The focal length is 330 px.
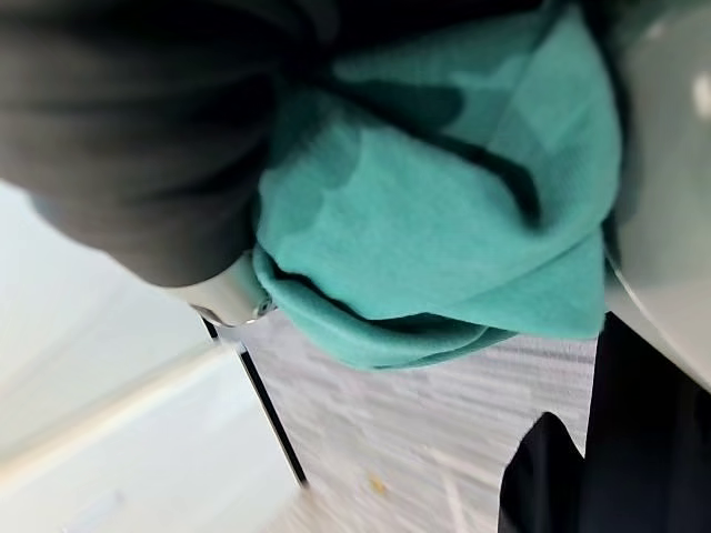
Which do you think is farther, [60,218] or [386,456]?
[386,456]

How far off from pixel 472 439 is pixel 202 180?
3.974 feet

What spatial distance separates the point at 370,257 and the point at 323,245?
0.014 meters

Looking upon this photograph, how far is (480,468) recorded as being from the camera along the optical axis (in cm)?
110.6

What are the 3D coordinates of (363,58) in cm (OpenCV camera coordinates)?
(0.4, -5.0, 7.6)

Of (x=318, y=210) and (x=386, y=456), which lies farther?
(x=386, y=456)

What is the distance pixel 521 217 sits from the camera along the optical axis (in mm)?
76

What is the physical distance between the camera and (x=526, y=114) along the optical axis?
74 mm

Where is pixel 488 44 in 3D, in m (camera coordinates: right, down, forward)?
(0.029, -0.049, 0.069)

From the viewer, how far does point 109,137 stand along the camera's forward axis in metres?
0.065

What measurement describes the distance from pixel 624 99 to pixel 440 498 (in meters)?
1.554

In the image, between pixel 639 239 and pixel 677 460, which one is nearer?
pixel 639 239

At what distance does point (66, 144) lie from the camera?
6.5 cm

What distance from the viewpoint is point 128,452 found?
1.562m

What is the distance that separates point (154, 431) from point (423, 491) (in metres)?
1.278

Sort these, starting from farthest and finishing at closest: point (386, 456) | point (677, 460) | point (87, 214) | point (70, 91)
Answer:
point (386, 456), point (677, 460), point (87, 214), point (70, 91)

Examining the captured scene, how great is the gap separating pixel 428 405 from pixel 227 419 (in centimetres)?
124.1

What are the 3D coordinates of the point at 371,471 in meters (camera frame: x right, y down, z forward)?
(0.116, 0.889, 1.554)

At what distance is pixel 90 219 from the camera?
82 millimetres

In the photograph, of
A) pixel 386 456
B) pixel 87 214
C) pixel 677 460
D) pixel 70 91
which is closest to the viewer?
pixel 70 91

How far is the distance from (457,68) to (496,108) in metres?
0.012

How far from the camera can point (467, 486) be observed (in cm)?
118.4

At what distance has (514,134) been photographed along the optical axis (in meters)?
0.076
